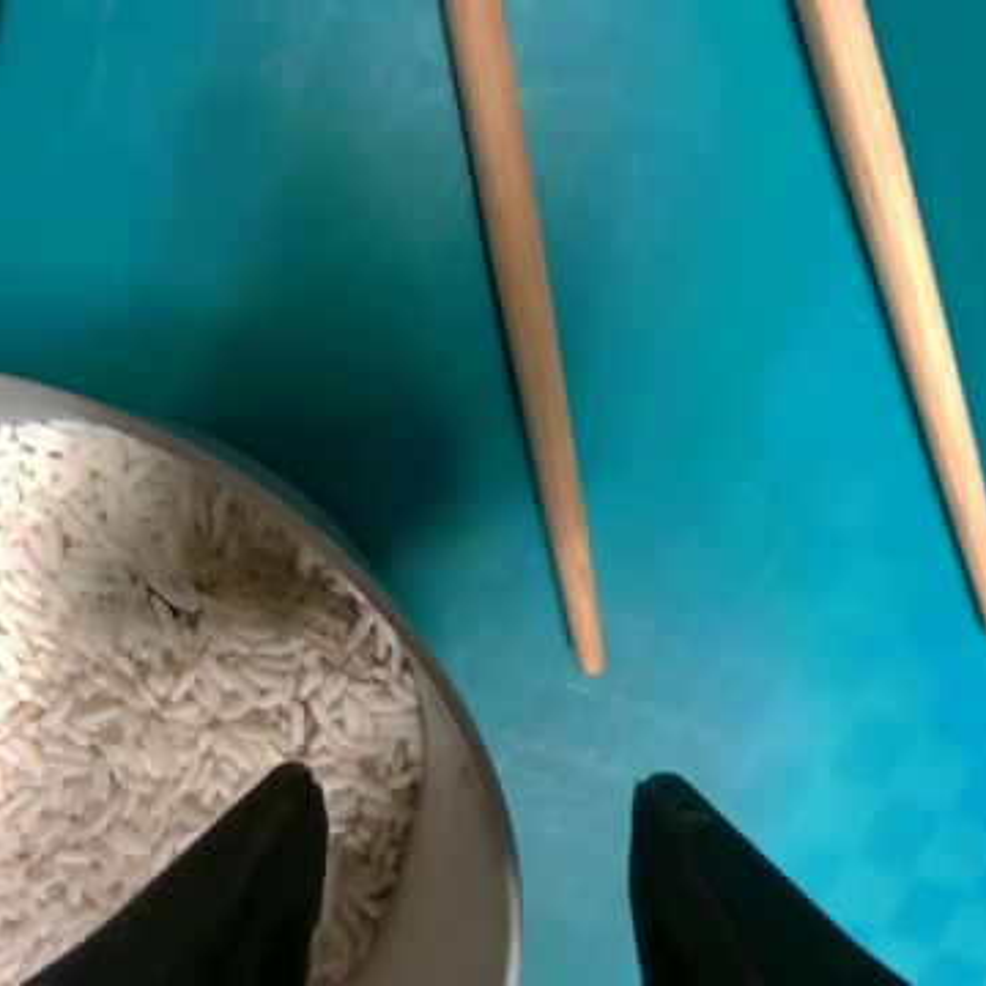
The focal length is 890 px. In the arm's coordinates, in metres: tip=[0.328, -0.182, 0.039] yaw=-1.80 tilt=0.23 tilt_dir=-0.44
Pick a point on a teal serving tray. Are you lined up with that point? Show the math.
Teal serving tray: at (781, 716)
Spot straight below the gripper: (468, 720)
Offset right in the image ~ 0.051 m
Offset up in the image ~ -0.012 m
Image right, in the arm's axes = (cos(yaw), sin(yaw)) = (cos(-1.80), sin(-1.80)) = (-0.227, -0.974)
Image up, in the arm's axes = (-sin(yaw), cos(yaw)) = (0.974, -0.227)
Move = offset right * image right + offset up * image up = 0.051 * (-0.227, -0.974) + (-0.012) * (0.974, -0.227) = (-0.023, -0.047) m
New position = tip + move = (0.328, -0.182) + (-0.023, -0.047) = (0.305, -0.229) m
Distance to move = sqrt((-0.023)**2 + (-0.047)**2) = 0.052 m
Lined up (within 0.02 m)? 0.052 >= 0.02, so no
